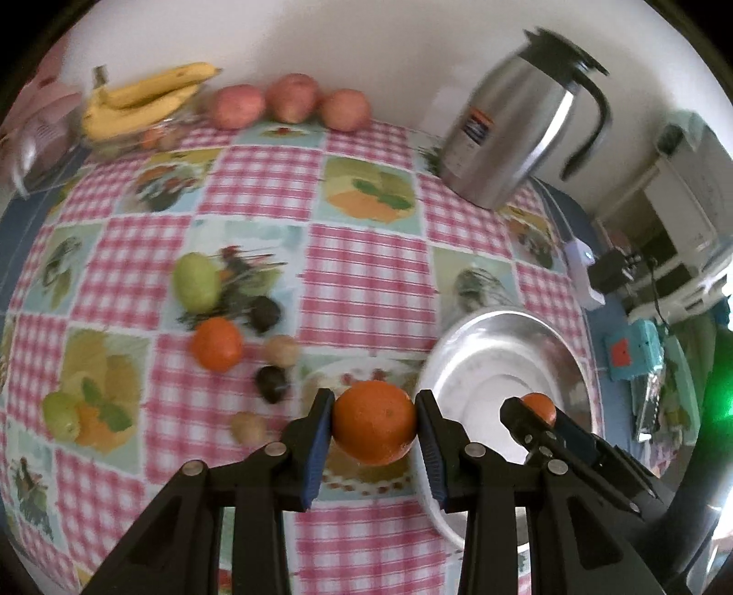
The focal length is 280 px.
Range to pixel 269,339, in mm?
206 mm
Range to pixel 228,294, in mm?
210 mm
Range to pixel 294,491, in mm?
62 mm
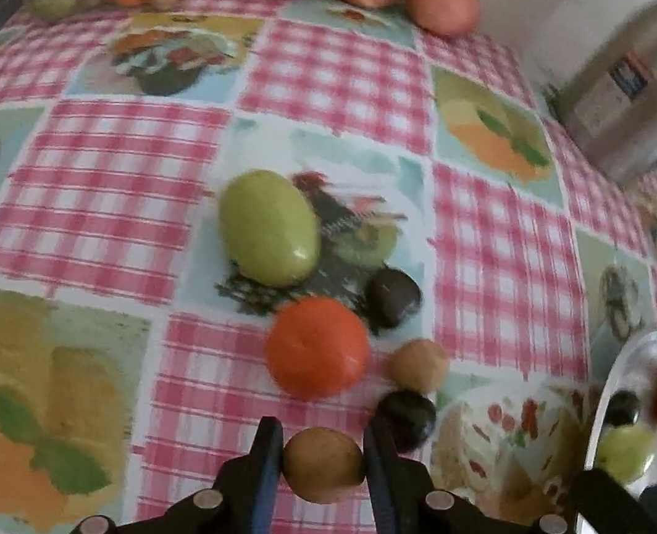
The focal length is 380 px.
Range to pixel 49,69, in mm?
192 mm
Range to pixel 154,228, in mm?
165 mm
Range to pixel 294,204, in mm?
147 mm
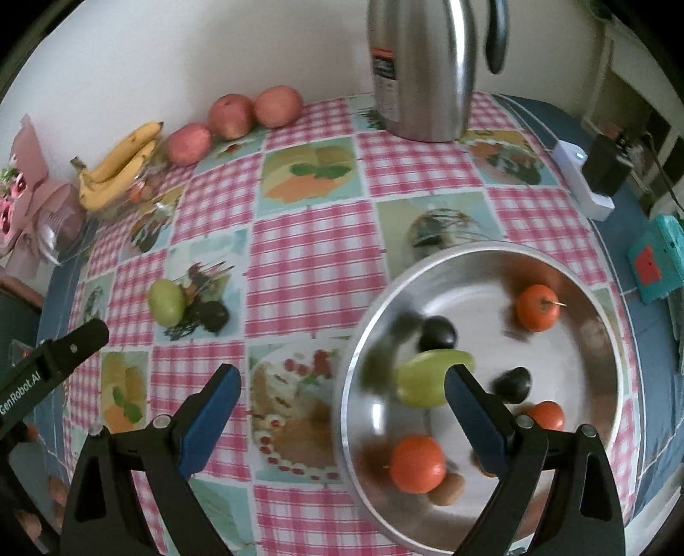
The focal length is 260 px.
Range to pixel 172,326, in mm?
226 mm
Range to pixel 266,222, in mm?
250 mm
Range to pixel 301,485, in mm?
156 mm
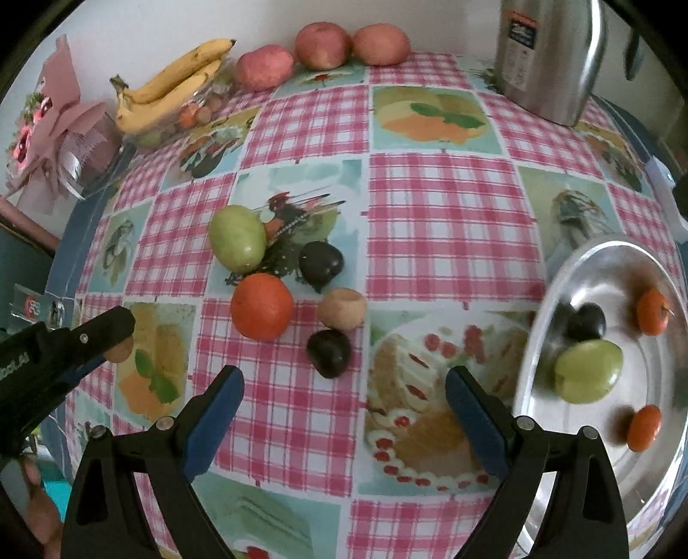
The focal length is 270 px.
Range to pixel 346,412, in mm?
140 mm
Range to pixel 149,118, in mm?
221 mm
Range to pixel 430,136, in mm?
184 mm
